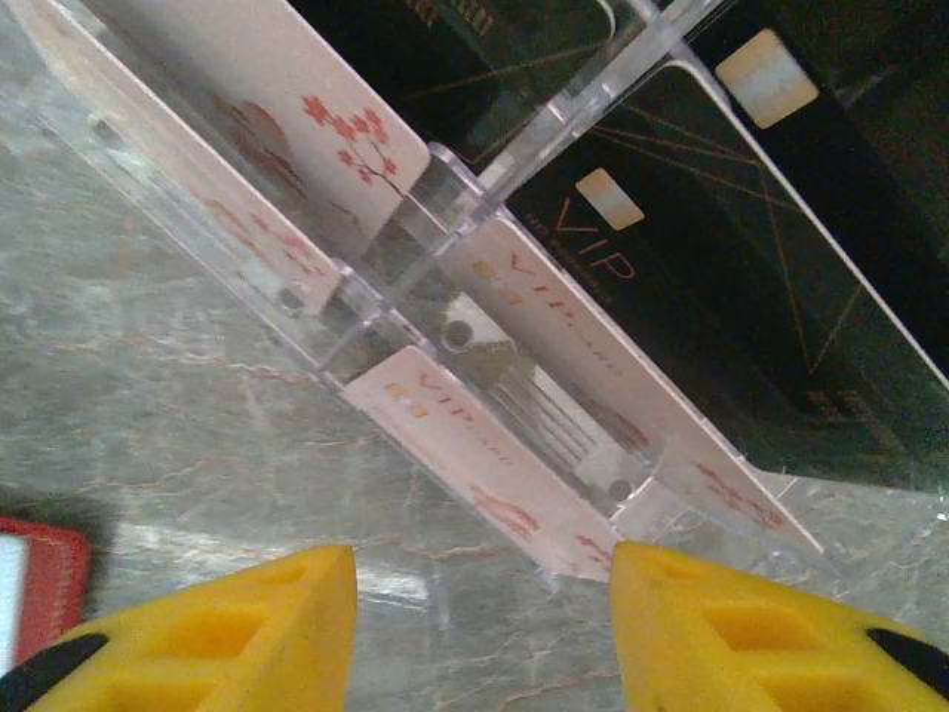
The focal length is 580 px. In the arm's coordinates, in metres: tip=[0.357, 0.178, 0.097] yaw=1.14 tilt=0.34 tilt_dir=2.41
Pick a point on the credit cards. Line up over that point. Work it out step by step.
Credit cards: at (475, 447)
Where the gripper would land: (459, 462)
Error right in the picture ≈ 0.004 m
Error up in the picture ≈ 0.006 m
Picture right, in the arm's axes = (cos(yaw), sin(yaw)) = (cos(1.14), sin(1.14)) = (0.418, 0.909)
Picture up, in the arm's axes = (-sin(yaw), cos(yaw)) = (-0.909, 0.418)
Move = error right · picture right + error up · picture up = 0.004 · (0.418, 0.909) + 0.006 · (-0.909, 0.418) = (-0.004, 0.006) m
New position = tip + move = (0.357, 0.178) + (-0.004, 0.006) = (0.353, 0.184) m
Length of the move = √((-0.004)² + 0.006²) = 0.007 m
Lined up before the move (within 0.02 m)? 0.007 < 0.02, so yes
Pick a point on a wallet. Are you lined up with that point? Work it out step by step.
Wallet: at (37, 586)
Where the gripper would land: (459, 462)
Error right in the picture ≈ -0.114 m
Error up in the picture ≈ -0.037 m
Picture right, in the arm's axes = (cos(yaw), sin(yaw)) = (cos(1.14), sin(1.14)) = (0.418, 0.909)
Picture up, in the arm's axes = (-sin(yaw), cos(yaw)) = (-0.909, 0.418)
Move = error right · picture right + error up · picture up = -0.114 · (0.418, 0.909) + (-0.037) · (-0.909, 0.418) = (-0.014, -0.119) m
New position = tip + move = (0.357, 0.178) + (-0.014, -0.119) = (0.343, 0.059) m
Length of the move = √((-0.014)² + (-0.119)²) = 0.120 m
Lined up (within 0.02 m)? 0.120 ≥ 0.02, so no
